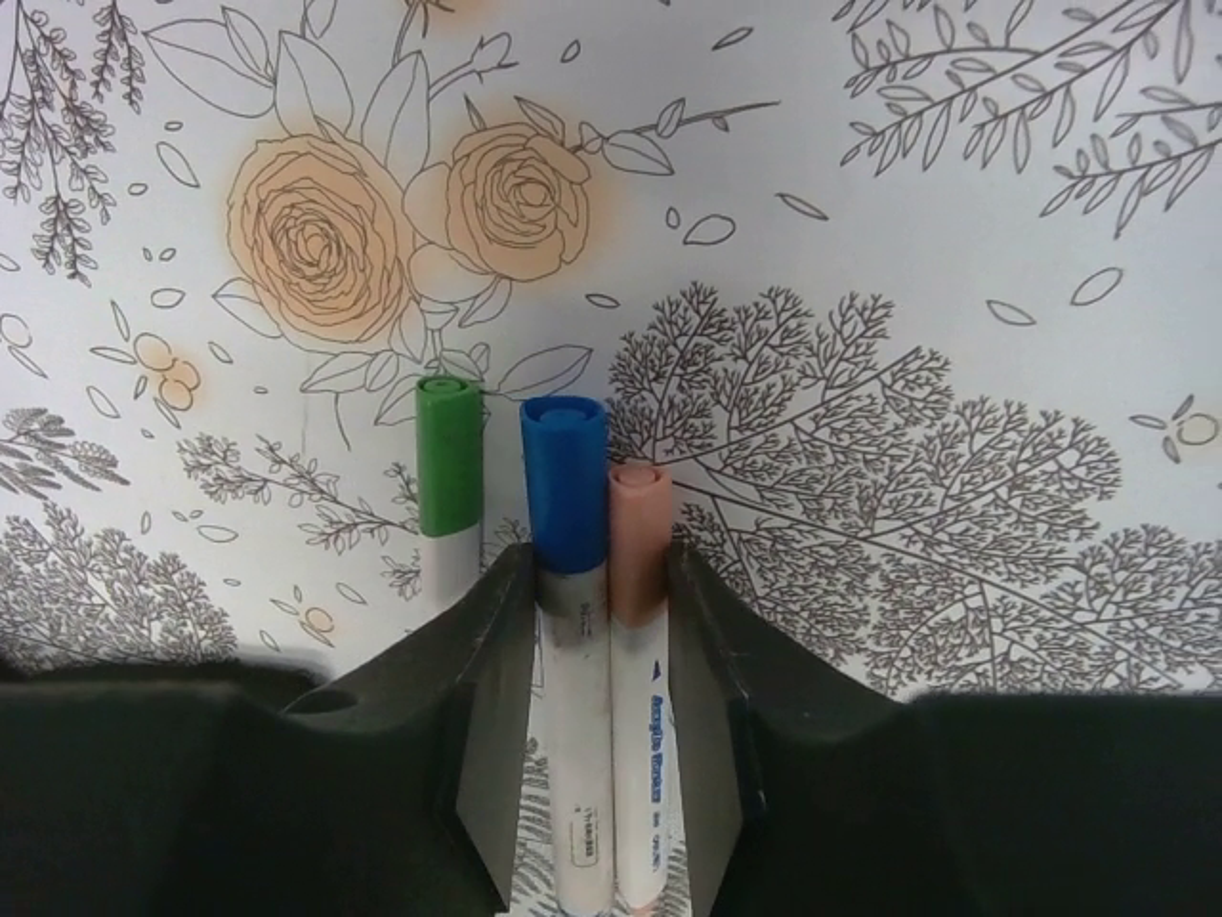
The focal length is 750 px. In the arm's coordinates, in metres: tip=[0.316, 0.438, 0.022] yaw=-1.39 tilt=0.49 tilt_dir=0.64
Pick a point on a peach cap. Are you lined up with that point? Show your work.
Peach cap: pixel (638, 497)
Where the gripper would land: (604, 563)
Gap right in the picture ≈ 0.007 m
Gap up in the picture ≈ 0.018 m
Picture right, in the arm's axes = (cos(yaw), sin(yaw)) = (cos(-1.39), sin(-1.39)) = (0.180, -0.984)
Picture up, in the arm's axes = (-sin(yaw), cos(yaw)) = (0.984, 0.180)
Move = gap right · picture right + gap up · picture up = 0.007 · (0.180, -0.984) + 0.018 · (0.984, 0.180) = (0.019, -0.004) m
Goal = tip + move = (0.316, 0.438) + (0.019, -0.004) = (0.335, 0.434) m
Length of the move = √(0.019² + (-0.004)²) = 0.019 m
Lined up (within 0.02 m)? 0.019 < 0.02, so yes
